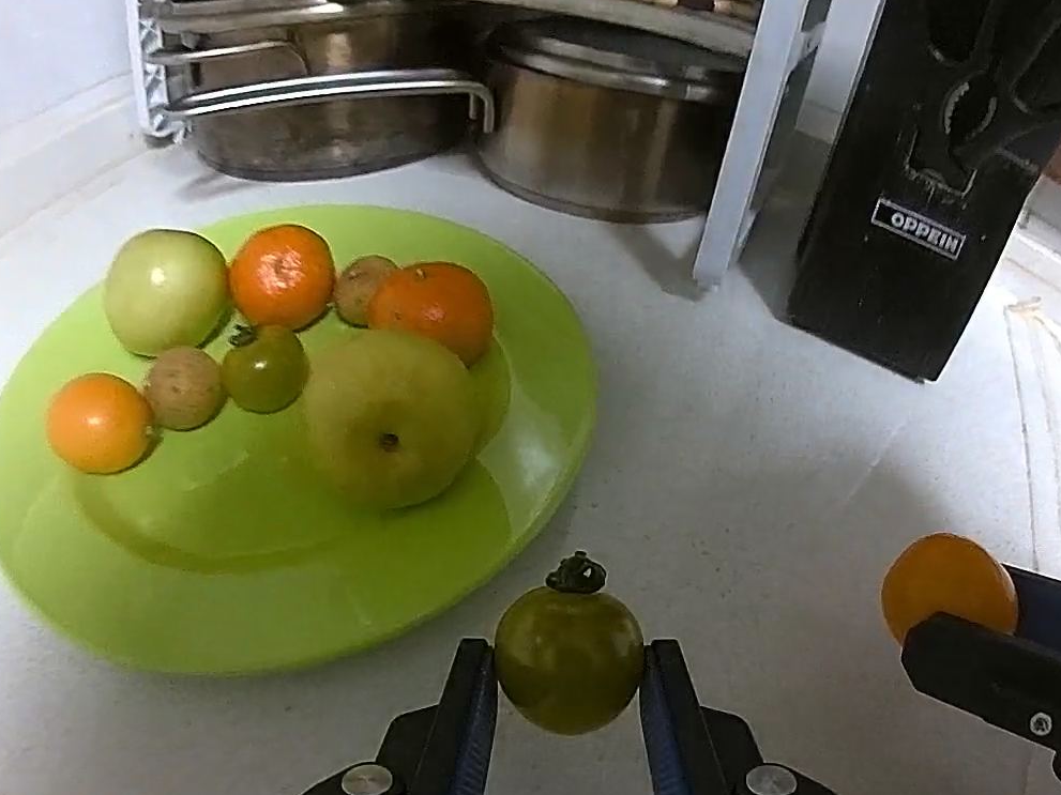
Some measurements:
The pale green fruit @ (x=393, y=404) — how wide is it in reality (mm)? 47 mm
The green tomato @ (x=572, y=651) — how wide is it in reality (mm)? 27 mm
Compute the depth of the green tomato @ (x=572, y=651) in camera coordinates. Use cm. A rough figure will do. 11 cm
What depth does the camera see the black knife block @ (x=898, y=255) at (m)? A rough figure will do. 0.25 m
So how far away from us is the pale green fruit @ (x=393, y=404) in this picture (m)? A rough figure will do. 0.16 m
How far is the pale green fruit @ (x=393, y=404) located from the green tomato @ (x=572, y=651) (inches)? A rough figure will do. 3 in
